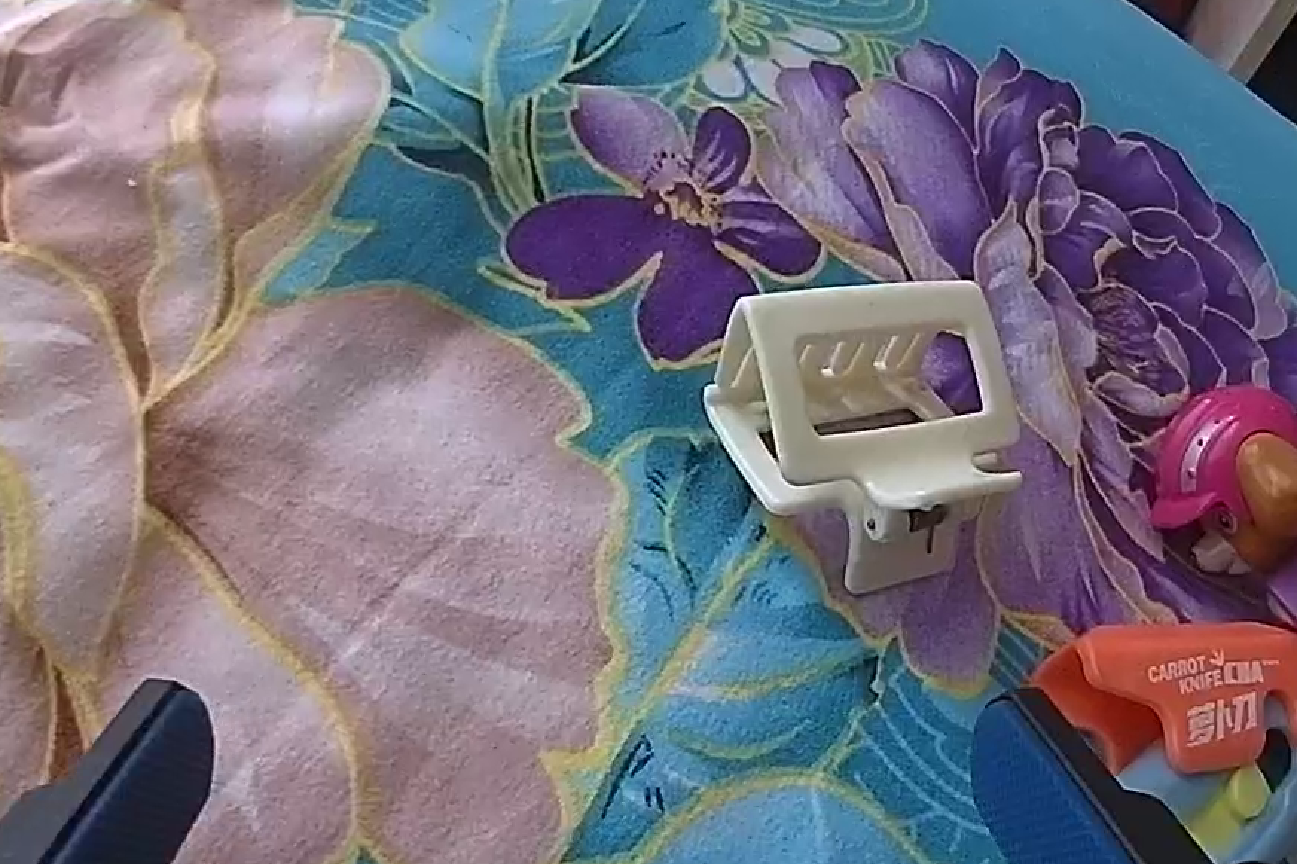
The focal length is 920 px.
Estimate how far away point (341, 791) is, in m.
0.124
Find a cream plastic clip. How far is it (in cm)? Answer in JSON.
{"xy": [820, 402], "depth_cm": 15.0}
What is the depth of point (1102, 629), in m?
0.143
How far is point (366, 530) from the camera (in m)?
0.147
